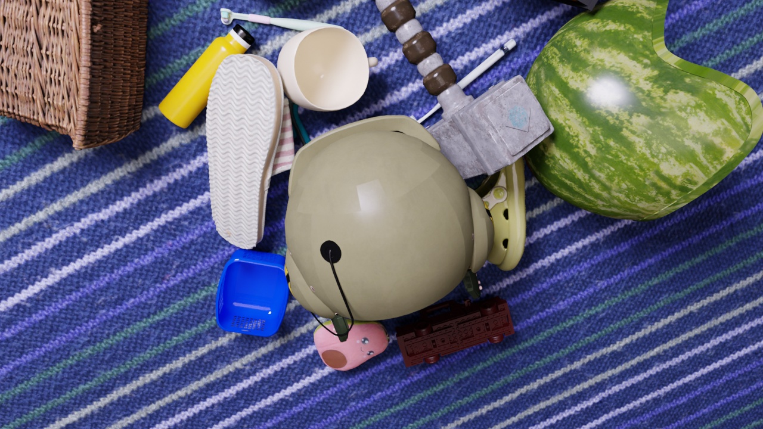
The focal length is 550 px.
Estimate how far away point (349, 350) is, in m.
0.798
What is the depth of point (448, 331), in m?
0.797
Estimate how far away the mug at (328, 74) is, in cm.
67.2
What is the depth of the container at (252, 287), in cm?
77.7
